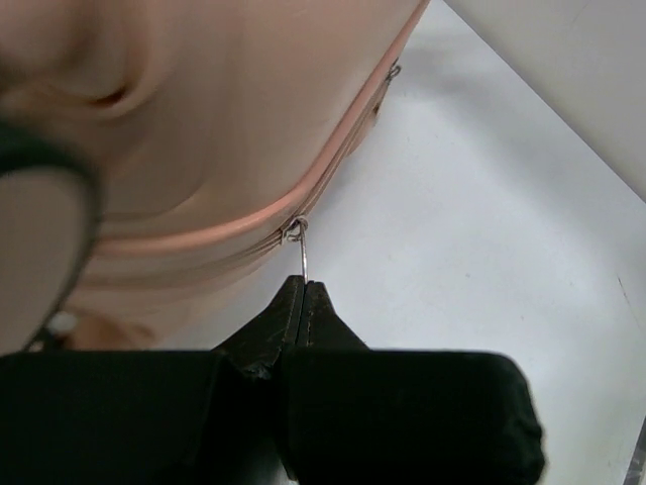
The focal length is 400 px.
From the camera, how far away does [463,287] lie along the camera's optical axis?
1.127 feet

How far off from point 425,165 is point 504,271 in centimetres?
13.2

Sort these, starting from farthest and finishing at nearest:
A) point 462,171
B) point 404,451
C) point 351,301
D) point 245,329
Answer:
point 462,171, point 351,301, point 245,329, point 404,451

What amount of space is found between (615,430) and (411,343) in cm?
20.2

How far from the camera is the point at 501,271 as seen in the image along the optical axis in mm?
375

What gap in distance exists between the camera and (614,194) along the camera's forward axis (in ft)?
1.83

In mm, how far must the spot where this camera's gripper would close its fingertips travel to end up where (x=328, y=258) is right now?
152

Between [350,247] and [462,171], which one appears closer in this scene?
[350,247]

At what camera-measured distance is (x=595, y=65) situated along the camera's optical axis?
0.57 meters

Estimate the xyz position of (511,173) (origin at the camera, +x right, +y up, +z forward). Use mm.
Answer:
(226, 87, 473)

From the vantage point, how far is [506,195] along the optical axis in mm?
444

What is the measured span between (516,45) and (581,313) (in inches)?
18.38

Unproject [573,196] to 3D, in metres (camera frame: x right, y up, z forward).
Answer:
(0.325, 0.064, 0.508)

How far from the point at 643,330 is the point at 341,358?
52.1cm

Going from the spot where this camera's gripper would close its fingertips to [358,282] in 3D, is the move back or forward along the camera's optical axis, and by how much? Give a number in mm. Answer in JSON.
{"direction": "forward", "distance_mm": 152}

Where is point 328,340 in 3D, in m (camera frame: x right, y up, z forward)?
(0.001, -0.021, 0.088)

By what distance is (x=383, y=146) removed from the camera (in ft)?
1.31

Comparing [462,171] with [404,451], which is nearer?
[404,451]

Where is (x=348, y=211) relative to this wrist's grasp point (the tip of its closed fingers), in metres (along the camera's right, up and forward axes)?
(0.028, 0.046, 0.186)

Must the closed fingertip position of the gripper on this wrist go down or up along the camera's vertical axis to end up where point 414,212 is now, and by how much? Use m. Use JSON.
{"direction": "up", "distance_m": 0.048}

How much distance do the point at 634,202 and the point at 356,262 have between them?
1.664 feet

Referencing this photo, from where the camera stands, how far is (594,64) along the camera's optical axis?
57.5cm

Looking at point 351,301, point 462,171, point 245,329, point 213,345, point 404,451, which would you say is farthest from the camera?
point 462,171

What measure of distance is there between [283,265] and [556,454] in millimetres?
248

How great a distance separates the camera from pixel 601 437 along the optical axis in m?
0.32

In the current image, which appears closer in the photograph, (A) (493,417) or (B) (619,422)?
(A) (493,417)

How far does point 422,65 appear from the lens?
52.7 centimetres
